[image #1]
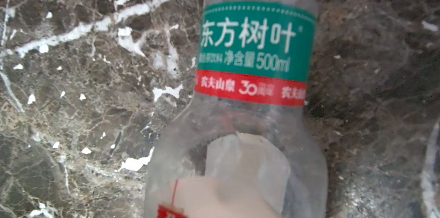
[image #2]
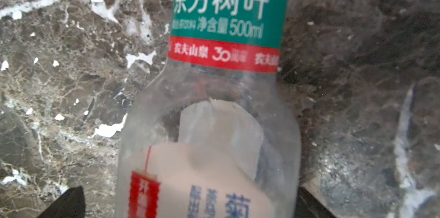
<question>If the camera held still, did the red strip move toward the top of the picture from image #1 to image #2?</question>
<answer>Yes</answer>
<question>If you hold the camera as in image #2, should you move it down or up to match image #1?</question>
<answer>Up</answer>
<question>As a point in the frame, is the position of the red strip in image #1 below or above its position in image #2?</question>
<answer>Below</answer>
